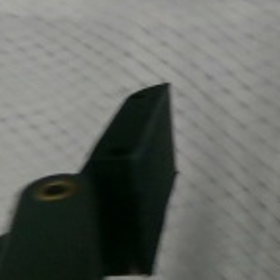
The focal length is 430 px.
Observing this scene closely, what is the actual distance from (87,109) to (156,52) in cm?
3.8

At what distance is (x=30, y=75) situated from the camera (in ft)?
0.652

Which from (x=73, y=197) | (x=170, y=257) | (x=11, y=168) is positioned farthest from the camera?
(x=11, y=168)

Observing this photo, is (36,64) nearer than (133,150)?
No

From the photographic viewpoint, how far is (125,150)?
0.085 m

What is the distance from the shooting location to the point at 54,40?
20.5 centimetres

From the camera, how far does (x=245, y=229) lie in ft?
0.492

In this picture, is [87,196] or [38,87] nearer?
[87,196]

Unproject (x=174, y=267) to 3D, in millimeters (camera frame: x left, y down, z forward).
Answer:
(-13, 45, 152)

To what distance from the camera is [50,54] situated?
20.2 centimetres

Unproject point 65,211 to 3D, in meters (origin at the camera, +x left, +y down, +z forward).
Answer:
(0.012, 0.012, 0.075)

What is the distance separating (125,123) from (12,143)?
0.103 m

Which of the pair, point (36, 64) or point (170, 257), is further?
point (36, 64)

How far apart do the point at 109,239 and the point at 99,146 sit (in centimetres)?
1.8

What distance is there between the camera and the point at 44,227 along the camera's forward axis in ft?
0.237

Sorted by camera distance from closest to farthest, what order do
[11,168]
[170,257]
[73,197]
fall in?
1. [73,197]
2. [170,257]
3. [11,168]

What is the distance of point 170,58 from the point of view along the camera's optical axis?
18.6 cm

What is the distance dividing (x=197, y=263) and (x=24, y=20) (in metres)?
0.135

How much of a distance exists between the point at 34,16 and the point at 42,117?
0.052 metres

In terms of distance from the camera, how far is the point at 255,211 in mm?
151

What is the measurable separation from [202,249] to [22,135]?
87 millimetres

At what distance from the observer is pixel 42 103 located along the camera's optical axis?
0.633ft

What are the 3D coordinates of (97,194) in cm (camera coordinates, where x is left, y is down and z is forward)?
(0.7, 1.0, 8.4)
